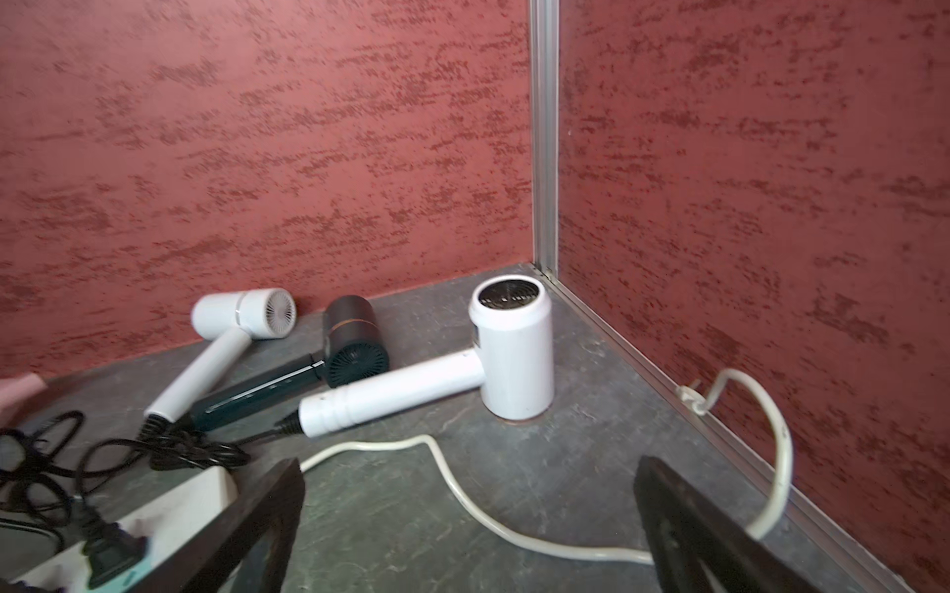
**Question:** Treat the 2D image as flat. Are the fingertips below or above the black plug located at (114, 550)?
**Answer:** Above.

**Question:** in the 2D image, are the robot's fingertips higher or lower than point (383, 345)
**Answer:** Lower.

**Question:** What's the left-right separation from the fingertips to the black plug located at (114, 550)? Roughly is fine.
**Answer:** Left: 23 cm.

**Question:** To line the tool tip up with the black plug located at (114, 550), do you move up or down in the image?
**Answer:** Down.

